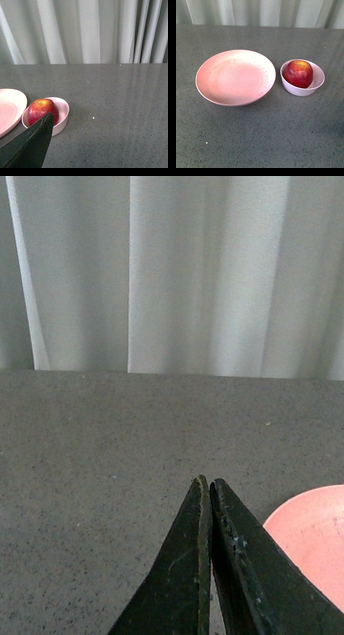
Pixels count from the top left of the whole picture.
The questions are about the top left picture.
The apple @ (41, 109) lies roughly 29 cm from the fingertips.
